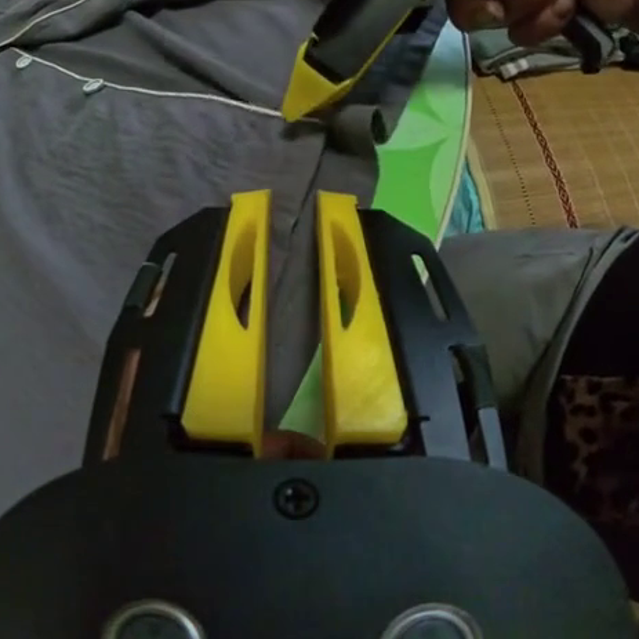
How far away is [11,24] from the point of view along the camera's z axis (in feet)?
0.80

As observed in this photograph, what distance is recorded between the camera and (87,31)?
0.22 m

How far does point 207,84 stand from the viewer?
19.6 cm

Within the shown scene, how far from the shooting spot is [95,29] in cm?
22.3
